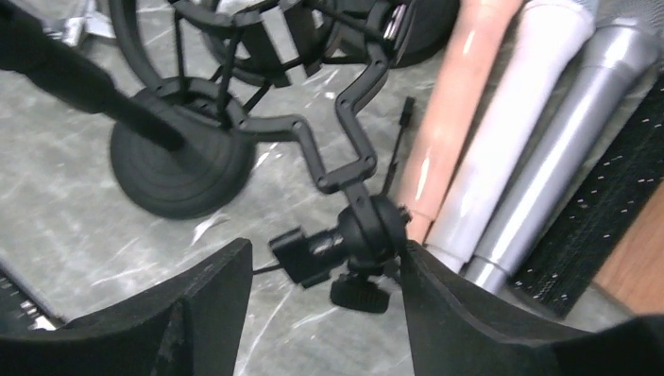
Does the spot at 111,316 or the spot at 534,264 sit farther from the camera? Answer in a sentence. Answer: Of the pair the spot at 111,316 and the spot at 534,264, the one farther out is the spot at 534,264.
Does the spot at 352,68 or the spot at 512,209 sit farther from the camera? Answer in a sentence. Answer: Of the pair the spot at 352,68 and the spot at 512,209, the one farther out is the spot at 352,68.
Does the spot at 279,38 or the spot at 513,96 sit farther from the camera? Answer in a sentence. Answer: Of the pair the spot at 279,38 and the spot at 513,96, the one farther out is the spot at 513,96.
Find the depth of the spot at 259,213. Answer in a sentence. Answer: From the lens, the spot at 259,213 is about 306 mm away.
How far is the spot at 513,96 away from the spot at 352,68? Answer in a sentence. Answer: Taking depth into account, the spot at 513,96 and the spot at 352,68 are 120 mm apart.
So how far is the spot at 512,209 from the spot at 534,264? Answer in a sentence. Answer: The spot at 512,209 and the spot at 534,264 sit about 38 mm from each other.
